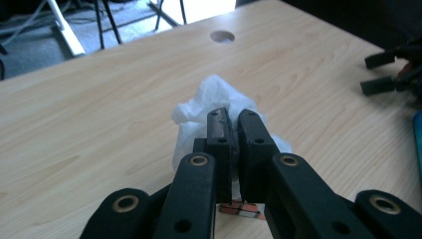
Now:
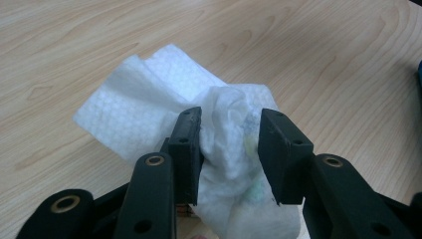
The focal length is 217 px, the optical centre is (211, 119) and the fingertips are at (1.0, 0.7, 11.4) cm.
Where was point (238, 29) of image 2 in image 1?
[269, 84]
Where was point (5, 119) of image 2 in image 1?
[116, 141]
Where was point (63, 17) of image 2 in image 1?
[146, 73]
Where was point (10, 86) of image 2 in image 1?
[117, 120]
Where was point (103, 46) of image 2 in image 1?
[173, 94]
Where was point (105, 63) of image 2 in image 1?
[175, 106]
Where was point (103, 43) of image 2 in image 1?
[173, 92]
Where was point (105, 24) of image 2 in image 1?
[174, 78]
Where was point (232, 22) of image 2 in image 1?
[264, 79]
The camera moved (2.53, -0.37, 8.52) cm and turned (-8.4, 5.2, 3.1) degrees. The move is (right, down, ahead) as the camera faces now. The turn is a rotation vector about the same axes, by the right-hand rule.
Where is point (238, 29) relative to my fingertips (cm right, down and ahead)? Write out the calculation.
In image 1: (269, 84)
Lens distortion: small
Without the rotation = (269, 84) rotated by (8.4, -5.2, -3.1) degrees = (247, 49)
Shift in y = 49 - 29 = 20 px
Pixels from centre = 49 - 119 = -70 px
Depth = (focal length * move down - pixels from centre * move ahead) / shift = (217 * (-0.37) - (-70) * 8.52) / 20 = (-80.29 - (-596.4)) / 20 = 516.11 / 20 = 25.8 cm
Right of the camera = (x - centre x) * depth / focal length = (238 - 211) * 25.8 / 217 = 3.2 cm
Down from the camera = (y - centre y) * depth / focal length = (29 - 119) * 25.8 / 217 = -10.7 cm
Offset = (right, down, depth) - fingertips = (3.2, -10.7, 25.8) - (1.0, 0.7, 11.4) = (2.2, -11.4, 14.4) cm
Between the fingers? no
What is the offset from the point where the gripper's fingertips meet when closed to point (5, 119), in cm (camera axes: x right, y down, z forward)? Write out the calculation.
In image 1: (116, 141)
Lens distortion: small
Without the rotation = (116, 141) rotated by (8.4, -5.2, -3.1) degrees = (93, 115)
Shift in x = 93 - 5 = 88 px
Pixels from centre = 93 - 211 = -118 px
Depth = (focal length * move right - pixels from centre * move ahead) / shift = (217 * 2.53 - (-118) * 8.52) / 88 = (549.01 - (-1005.36)) / 88 = 1554.37 / 88 = 17.7 cm
Right of the camera ~ -17.0 cm
Down from the camera ~ -0.1 cm
Offset = (right, down, depth) - fingertips = (-17.0, -0.1, 17.7) - (1.0, 0.7, 11.4) = (-18.0, -0.8, 6.3) cm
Between the fingers? no
